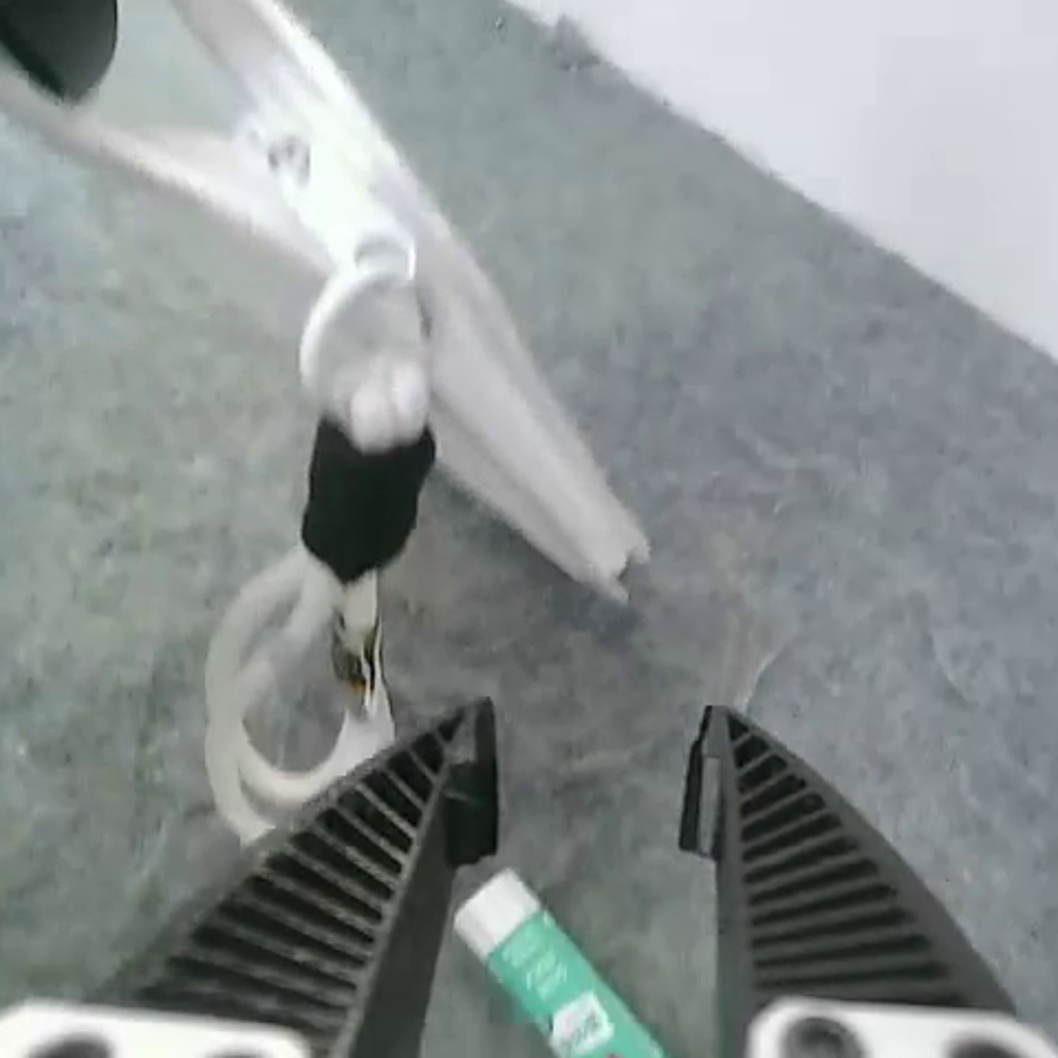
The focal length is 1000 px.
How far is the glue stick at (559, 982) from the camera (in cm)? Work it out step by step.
Real size ≈ 2.0 cm
Endpoints: (523, 1014), (587, 960)
Size in the image = √((587 - 523)² + (1014 - 960)²) = 84 px
Depth = focal length · real size / size in the image = 1000 · 2.0 / 84 = 23.8 cm
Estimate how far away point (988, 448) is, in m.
0.369
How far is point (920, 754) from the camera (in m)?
0.296
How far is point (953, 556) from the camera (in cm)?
33.9
